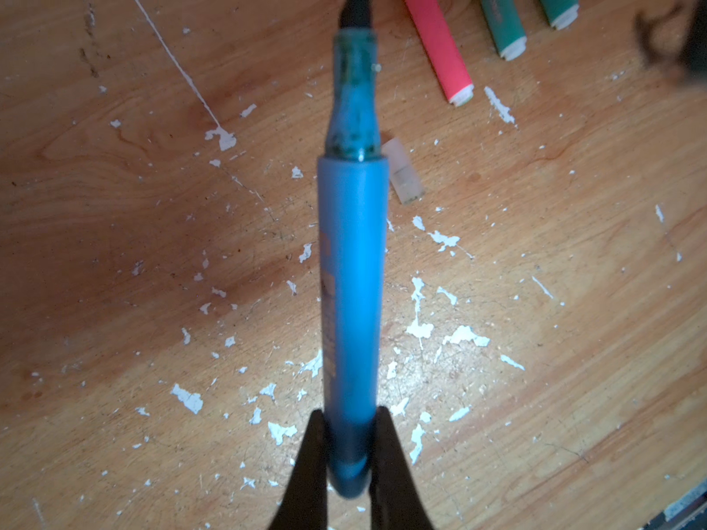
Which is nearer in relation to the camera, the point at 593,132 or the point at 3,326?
the point at 3,326

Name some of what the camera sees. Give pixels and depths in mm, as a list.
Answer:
- loose translucent pen cap (404,175): 174 mm
- blue pen (352,284): 64 mm
- red-pink pen (442,50): 176 mm

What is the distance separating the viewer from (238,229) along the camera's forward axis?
171 millimetres

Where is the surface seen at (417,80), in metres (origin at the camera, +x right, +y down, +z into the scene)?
(0.040, -0.109, 0.185)

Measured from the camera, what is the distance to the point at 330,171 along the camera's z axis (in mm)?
56

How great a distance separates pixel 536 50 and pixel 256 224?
21.3 cm

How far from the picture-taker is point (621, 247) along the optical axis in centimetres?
21.4

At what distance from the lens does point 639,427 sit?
8.69 inches

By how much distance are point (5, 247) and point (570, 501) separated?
0.37m

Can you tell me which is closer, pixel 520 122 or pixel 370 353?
pixel 370 353

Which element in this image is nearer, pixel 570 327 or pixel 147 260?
pixel 147 260

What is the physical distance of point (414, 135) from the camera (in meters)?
0.19

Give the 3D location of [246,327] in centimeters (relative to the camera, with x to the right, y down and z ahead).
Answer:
(-6.3, 3.4, 17.3)

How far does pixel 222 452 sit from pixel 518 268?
212 millimetres

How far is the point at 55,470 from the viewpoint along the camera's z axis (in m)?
0.16

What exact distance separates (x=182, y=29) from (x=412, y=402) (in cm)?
24.7

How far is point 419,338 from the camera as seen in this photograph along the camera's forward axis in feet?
0.63

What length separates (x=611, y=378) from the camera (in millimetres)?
216
